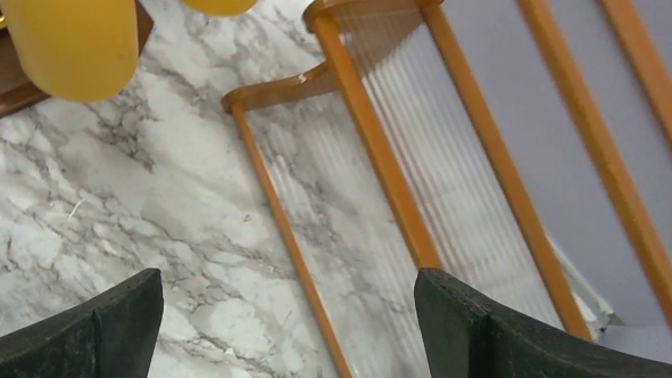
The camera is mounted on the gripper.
Prompt: Work out how far left or right the marble near [69, 196] is from the claw.
A: right: 20.8cm B: left: 20.8cm
Response: B: left: 20.8cm

Prompt: What is the forward (approach-axis) distance from the jaw tips to the marble near [69, 196]?
A: 153.8cm B: 19.6cm C: 77.4cm D: 39.0cm
Response: B: 19.6cm

